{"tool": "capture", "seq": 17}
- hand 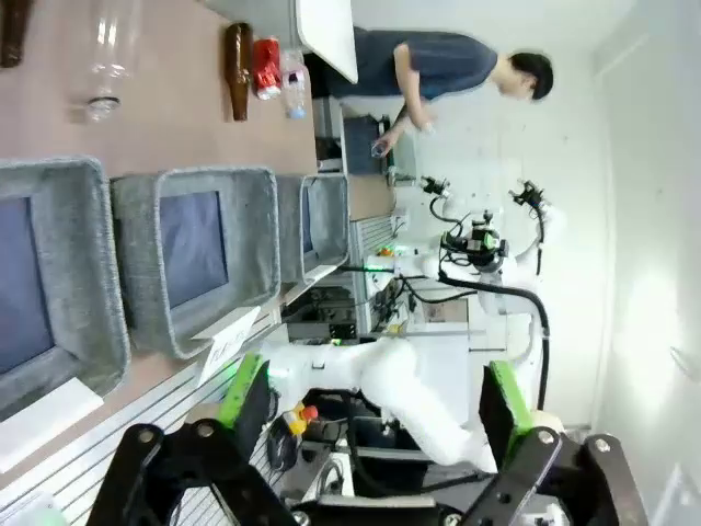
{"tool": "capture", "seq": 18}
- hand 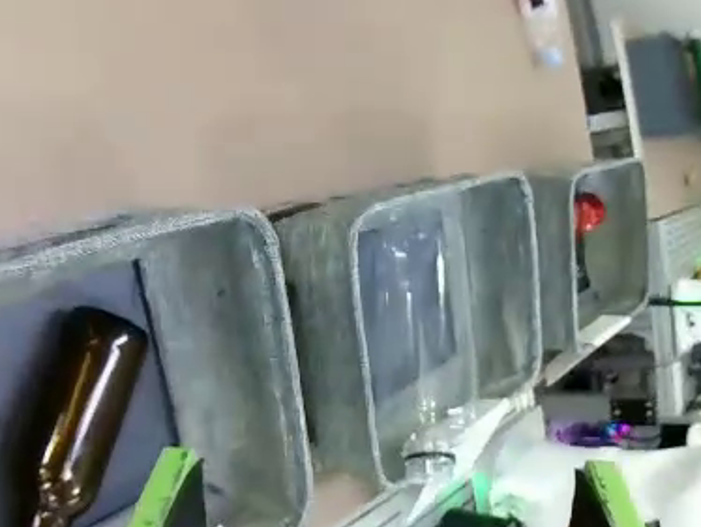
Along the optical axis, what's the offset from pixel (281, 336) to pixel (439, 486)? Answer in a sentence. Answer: From the camera, pixel (439, 486) is more distant than pixel (281, 336) by 0.6 ft.
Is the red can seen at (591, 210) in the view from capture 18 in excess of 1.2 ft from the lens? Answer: yes
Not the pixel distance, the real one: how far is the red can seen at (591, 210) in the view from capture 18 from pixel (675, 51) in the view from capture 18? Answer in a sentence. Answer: As the crow flies, the red can seen at (591, 210) in the view from capture 18 to pixel (675, 51) in the view from capture 18 is 3.8 ft.
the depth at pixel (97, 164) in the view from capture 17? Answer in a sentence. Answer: The camera sees pixel (97, 164) in the view from capture 17 at a depth of 1.0 ft.
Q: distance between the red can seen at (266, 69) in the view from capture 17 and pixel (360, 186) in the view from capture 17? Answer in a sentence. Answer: The straight-line distance between the red can seen at (266, 69) in the view from capture 17 and pixel (360, 186) in the view from capture 17 is 4.8 ft.
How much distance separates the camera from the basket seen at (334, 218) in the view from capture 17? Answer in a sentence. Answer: The basket seen at (334, 218) in the view from capture 17 lies at roughly 3.4 ft from the camera.
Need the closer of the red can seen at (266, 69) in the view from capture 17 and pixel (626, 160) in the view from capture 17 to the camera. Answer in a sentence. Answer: From the camera's viewpoint, the closer of the red can seen at (266, 69) in the view from capture 17 and pixel (626, 160) in the view from capture 17 is the red can seen at (266, 69) in the view from capture 17.
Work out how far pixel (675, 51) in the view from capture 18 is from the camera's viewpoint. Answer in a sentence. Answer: From the lens, pixel (675, 51) in the view from capture 18 is about 5.7 ft away.
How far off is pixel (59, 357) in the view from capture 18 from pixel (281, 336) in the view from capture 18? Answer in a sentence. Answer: The distance of pixel (281, 336) in the view from capture 18 from pixel (59, 357) in the view from capture 18 is about 0.5 ft.
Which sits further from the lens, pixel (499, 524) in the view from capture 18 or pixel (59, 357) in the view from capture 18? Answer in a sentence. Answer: When pixel (59, 357) in the view from capture 18 and pixel (499, 524) in the view from capture 18 are compared by camera distance, the farther is pixel (499, 524) in the view from capture 18.
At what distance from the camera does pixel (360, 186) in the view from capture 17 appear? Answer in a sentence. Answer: The distance between the lens and pixel (360, 186) in the view from capture 17 is 7.2 ft.
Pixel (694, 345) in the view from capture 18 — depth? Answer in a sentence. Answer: Pixel (694, 345) in the view from capture 18 is at a depth of 6.5 ft.
